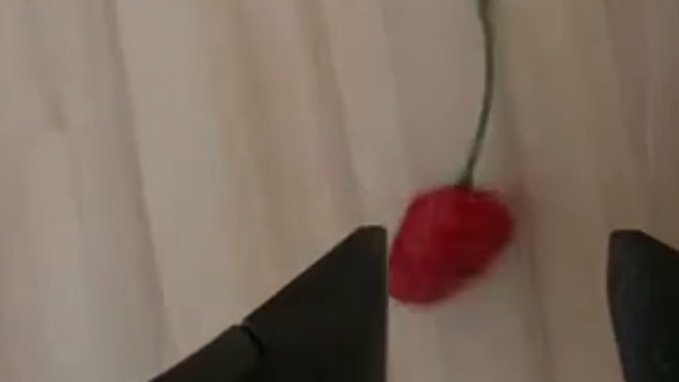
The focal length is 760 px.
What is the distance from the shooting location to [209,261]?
18.8 centimetres

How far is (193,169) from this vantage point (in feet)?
0.62

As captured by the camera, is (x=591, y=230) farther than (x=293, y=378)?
Yes

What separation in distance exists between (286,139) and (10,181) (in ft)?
0.29

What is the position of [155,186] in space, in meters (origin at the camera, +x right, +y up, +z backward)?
(-0.045, 0.002, -0.194)

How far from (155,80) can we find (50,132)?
3.7cm

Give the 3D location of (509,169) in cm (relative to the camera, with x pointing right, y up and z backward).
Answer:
(3.5, 0.4, -15.2)

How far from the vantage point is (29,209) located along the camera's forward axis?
21.5cm

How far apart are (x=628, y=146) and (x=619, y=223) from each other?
0.59 inches

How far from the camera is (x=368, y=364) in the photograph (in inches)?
3.51

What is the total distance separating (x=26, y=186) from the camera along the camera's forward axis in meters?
0.21

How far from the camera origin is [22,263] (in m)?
0.22

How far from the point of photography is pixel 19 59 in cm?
21.5

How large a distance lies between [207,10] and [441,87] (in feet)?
0.21

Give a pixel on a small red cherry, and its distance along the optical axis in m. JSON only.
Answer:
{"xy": [446, 244], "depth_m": 0.144}

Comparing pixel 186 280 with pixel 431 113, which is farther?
pixel 186 280

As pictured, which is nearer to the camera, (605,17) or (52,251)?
(605,17)

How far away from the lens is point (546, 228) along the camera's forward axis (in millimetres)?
149
